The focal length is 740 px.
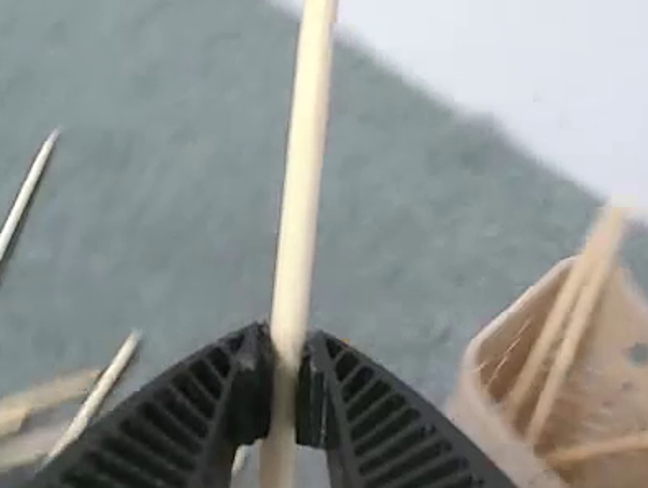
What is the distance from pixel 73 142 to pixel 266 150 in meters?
0.124

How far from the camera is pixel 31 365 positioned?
397 mm

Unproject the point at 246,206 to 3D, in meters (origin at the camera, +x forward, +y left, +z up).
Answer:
(0.458, 0.048, 0.023)

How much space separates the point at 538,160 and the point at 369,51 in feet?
0.484

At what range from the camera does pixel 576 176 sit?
50.7cm

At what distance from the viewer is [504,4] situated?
17.72 inches

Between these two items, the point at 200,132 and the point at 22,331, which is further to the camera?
the point at 200,132

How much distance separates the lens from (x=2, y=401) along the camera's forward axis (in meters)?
0.386

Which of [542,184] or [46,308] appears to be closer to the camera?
[46,308]

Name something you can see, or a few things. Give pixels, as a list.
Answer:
- basket (635, 378)

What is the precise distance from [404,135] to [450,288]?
12.1 centimetres

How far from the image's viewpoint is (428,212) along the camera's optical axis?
474mm

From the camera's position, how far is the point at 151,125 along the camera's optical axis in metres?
0.485

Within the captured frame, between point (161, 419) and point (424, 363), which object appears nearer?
point (161, 419)

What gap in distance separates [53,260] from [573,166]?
1.107 ft

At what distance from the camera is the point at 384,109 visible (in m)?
0.521

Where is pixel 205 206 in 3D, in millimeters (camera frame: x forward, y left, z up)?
(456, 73, 23)

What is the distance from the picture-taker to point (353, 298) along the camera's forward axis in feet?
1.432
